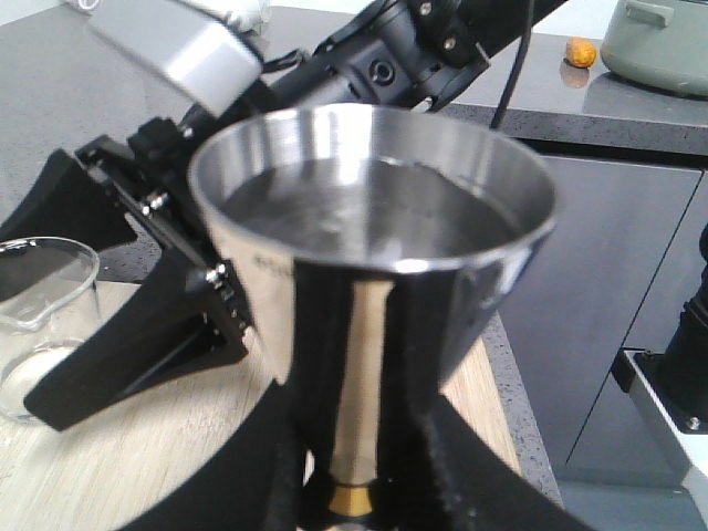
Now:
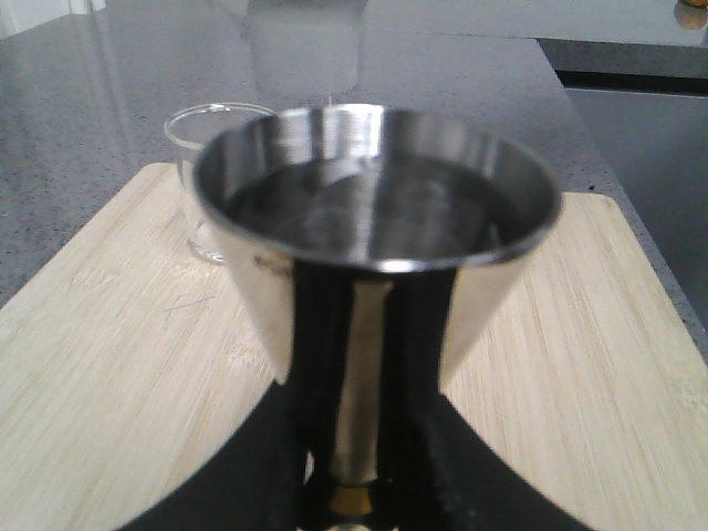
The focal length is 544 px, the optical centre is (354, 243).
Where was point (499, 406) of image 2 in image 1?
out of view
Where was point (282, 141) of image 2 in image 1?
moved
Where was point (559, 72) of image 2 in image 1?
hidden
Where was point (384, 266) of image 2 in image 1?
moved
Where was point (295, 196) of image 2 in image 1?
moved
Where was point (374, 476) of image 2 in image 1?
moved
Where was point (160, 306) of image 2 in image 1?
out of view
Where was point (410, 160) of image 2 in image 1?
moved
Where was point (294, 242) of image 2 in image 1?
moved
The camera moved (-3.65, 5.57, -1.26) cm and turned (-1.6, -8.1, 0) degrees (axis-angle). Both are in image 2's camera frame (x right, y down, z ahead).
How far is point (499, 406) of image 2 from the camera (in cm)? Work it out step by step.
Same point in image 1: out of view, so can't triangulate
Depth ≈ 18.6 cm
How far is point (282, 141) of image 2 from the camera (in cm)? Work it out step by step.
Same point in image 1: it moved, so can't triangulate
Depth ≈ 8.9 cm
